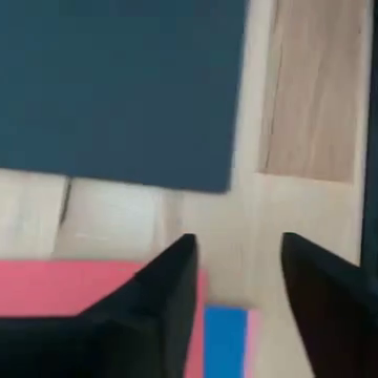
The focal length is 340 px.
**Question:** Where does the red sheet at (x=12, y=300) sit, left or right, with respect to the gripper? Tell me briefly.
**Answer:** Compared with the jaws, the red sheet at (x=12, y=300) is off to the left.

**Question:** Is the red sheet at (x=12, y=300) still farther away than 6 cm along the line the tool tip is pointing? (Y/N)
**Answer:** N

